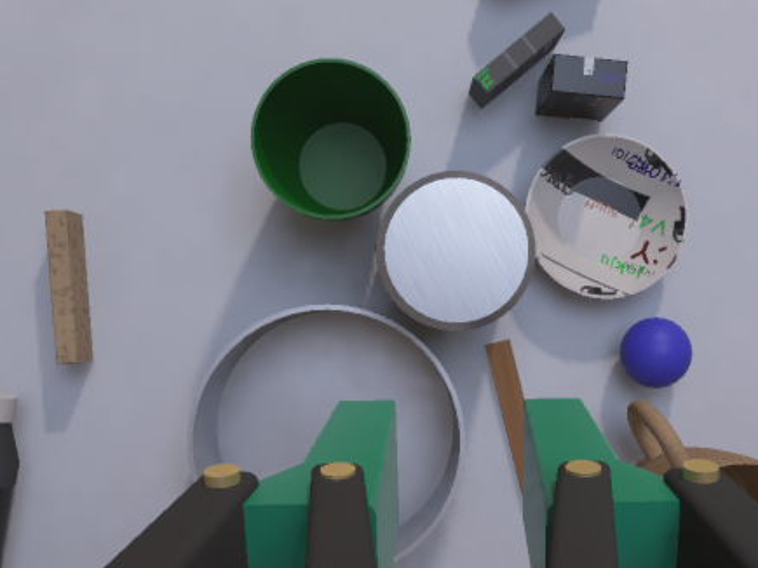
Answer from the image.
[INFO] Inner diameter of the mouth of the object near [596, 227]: 9cm
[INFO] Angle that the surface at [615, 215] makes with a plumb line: 90°
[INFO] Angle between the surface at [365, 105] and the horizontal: 80°
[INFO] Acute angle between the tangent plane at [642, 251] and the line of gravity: 49°
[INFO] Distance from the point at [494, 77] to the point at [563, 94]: 4cm
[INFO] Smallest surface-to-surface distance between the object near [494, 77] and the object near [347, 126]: 5cm
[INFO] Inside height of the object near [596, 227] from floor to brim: 2cm
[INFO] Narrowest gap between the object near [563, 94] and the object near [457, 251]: 6cm
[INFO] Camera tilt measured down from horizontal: 88°
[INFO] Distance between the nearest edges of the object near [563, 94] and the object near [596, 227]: 1cm
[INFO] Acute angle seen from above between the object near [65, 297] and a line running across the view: 86°
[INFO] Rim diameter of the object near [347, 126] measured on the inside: 7cm
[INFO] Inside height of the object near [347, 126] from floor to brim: 8cm
